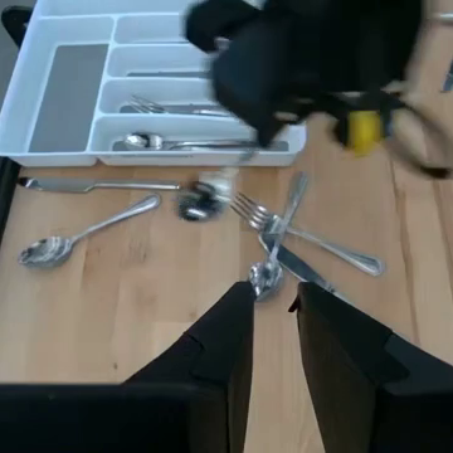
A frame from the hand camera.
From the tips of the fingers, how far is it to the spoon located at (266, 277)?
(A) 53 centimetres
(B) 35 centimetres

B

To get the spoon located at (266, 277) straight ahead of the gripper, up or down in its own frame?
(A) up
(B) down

B

